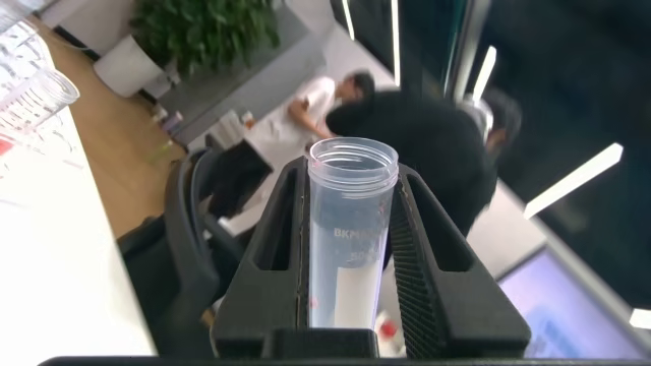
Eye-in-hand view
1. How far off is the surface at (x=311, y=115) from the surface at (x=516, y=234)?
Just about 1.9 meters.
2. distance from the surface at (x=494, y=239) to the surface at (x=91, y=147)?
Best guess: 2.9 meters.
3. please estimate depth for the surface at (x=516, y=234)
Around 2.6 meters.
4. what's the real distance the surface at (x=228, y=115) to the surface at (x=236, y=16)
roughly 0.9 meters
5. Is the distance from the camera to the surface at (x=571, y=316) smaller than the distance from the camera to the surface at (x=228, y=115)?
Yes.
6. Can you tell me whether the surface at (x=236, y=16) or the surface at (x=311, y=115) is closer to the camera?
That's the surface at (x=311, y=115).
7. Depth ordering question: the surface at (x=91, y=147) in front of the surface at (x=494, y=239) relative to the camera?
Yes.
